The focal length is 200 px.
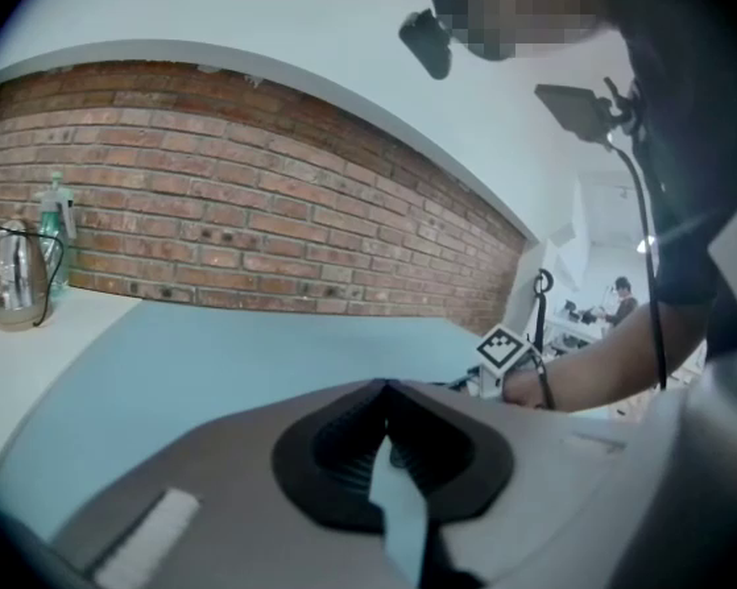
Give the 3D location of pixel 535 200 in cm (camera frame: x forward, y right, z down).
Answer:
(97.9, 109.0, -61.2)

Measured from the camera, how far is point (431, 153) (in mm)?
598

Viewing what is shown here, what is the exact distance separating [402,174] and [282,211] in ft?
1.462

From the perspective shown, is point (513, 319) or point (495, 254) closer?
point (495, 254)

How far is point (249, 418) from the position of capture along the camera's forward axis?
0.066 meters

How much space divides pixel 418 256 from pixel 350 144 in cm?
49.7

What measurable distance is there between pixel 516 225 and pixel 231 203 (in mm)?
1454

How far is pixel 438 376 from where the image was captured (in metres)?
0.504

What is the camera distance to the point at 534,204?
0.981m

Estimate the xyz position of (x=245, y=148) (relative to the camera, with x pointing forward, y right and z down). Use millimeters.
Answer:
(422, -338, -389)

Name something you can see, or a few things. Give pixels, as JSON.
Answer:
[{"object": "bottle", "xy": [50, 203]}, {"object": "kettle", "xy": [5, 277]}]

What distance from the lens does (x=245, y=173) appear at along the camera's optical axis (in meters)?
0.447

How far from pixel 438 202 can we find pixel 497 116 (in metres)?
0.544

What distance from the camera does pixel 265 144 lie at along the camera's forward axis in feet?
1.446

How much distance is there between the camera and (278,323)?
0.554 meters

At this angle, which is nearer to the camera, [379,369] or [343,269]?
[379,369]

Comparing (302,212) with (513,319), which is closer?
(302,212)

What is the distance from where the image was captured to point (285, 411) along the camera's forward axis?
7.4 cm
